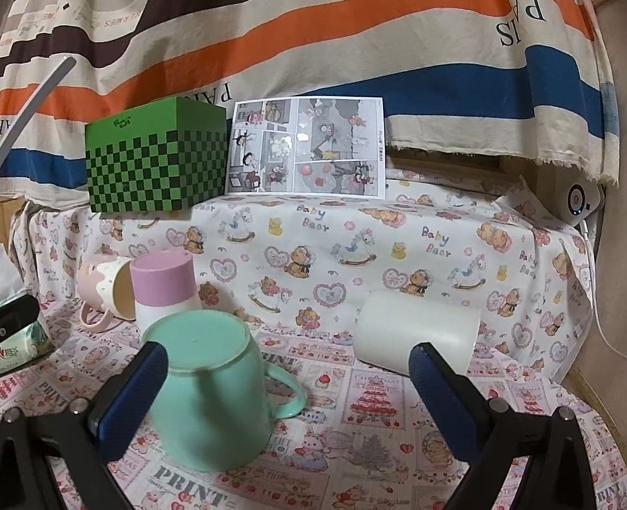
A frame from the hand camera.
How far apart, point to point, are the spot at (x=118, y=201) and the mint green cup at (x=209, y=389) in metres? Just the number.
0.29
Going by depth from the camera, is the spot at (x=55, y=201) the nearer one relative to the spot at (x=153, y=353)? (Y/N)
N
I'm checking: the mint green cup at (x=209, y=389) further than 0.2 metres from the camera? (Y/N)
N
Identify whichever of the comic sheet at (x=308, y=145) and the white cup at (x=416, y=331) lies farther from the camera.
comic sheet
The spot at (x=113, y=317) or the spot at (x=461, y=413), farther from camera?
spot at (x=113, y=317)
From the camera's point of view, which is nearer: the spot at (x=421, y=334) or the spot at (x=118, y=201)?
spot at (x=421, y=334)
